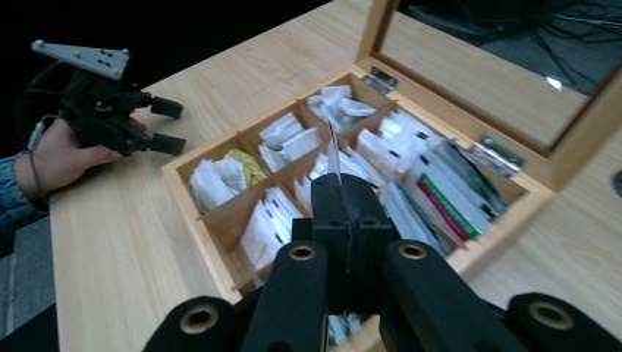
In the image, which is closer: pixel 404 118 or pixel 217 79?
pixel 404 118

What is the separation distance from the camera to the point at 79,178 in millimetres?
424

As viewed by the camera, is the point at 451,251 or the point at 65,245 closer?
the point at 451,251

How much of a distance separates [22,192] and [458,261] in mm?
465

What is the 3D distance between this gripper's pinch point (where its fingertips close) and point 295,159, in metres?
0.194

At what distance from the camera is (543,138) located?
232 millimetres

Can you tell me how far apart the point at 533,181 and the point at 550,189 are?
0.040 feet

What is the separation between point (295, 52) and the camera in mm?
540

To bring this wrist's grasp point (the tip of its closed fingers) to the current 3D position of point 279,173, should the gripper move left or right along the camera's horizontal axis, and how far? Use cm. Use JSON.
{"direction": "left", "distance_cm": 3.6}

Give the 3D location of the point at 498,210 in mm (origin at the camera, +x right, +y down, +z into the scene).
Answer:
(127, 24, 215)

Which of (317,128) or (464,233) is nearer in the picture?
(464,233)

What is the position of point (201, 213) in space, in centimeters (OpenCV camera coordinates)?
(-9.3, 3.2, 27.1)

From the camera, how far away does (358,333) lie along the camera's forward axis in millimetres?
187

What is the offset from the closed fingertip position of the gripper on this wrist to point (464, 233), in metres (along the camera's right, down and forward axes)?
(0.095, 0.033, 0.102)

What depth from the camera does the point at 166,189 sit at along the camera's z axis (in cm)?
38.7

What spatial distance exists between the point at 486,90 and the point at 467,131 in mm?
53

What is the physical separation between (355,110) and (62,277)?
35.0 cm

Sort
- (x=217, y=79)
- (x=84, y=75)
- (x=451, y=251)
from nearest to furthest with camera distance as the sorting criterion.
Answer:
(x=451, y=251) → (x=84, y=75) → (x=217, y=79)

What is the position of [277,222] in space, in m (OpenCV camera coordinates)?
(-0.026, 0.038, 0.259)

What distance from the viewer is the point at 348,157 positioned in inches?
10.93

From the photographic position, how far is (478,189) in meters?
0.220

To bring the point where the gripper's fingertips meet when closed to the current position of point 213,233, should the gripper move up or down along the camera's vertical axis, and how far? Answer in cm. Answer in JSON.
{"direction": "down", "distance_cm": 4.2}

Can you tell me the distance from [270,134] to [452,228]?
193mm

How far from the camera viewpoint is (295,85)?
481 mm

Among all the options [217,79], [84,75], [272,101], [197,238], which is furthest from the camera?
[217,79]

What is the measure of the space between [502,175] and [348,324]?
6.31 inches

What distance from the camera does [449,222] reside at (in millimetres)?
223
